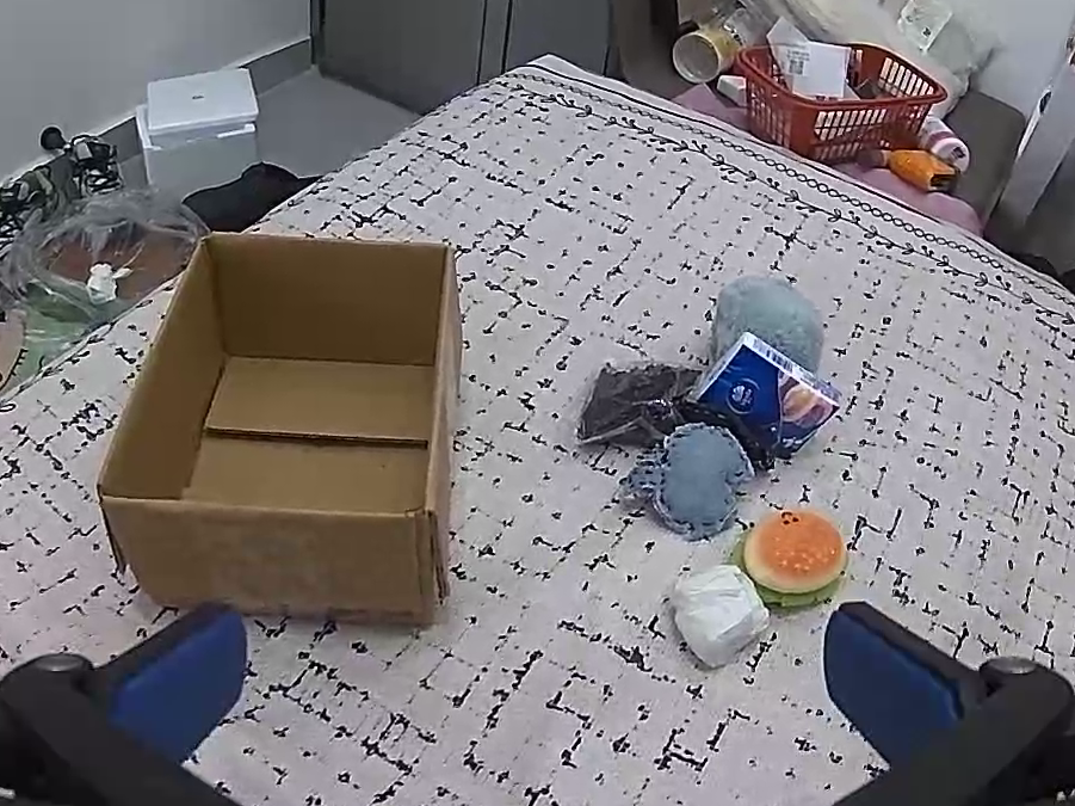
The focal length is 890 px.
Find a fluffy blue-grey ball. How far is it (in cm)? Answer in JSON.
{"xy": [770, 319], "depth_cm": 53.0}
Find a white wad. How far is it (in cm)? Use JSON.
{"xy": [716, 614], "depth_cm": 42.2}
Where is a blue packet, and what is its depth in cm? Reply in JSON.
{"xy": [770, 408], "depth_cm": 51.1}
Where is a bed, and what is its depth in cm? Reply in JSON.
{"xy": [967, 319], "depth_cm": 65.0}
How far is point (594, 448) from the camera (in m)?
0.535
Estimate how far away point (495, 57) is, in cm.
156.5
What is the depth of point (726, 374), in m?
0.511
